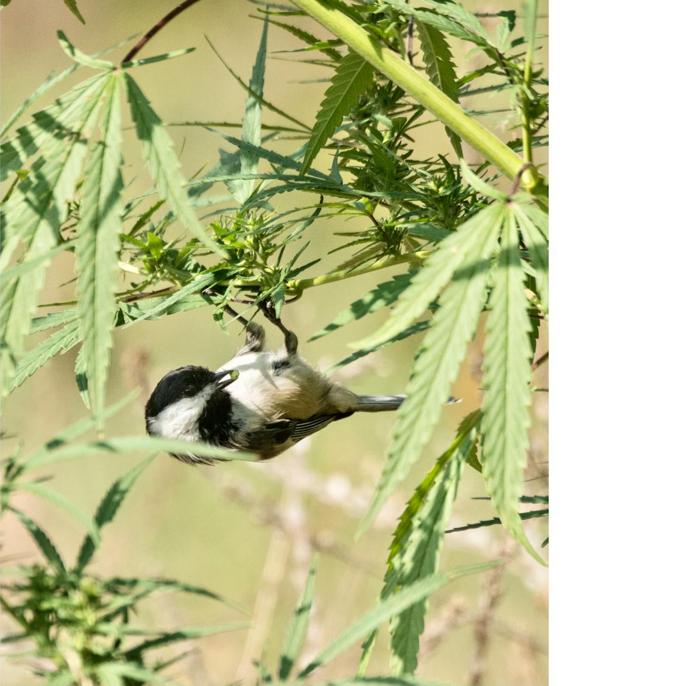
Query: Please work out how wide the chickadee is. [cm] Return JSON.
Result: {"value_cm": 5.7}
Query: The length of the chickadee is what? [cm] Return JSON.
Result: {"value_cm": 12.2}
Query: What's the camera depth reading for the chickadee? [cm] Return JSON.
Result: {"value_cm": 46.1}
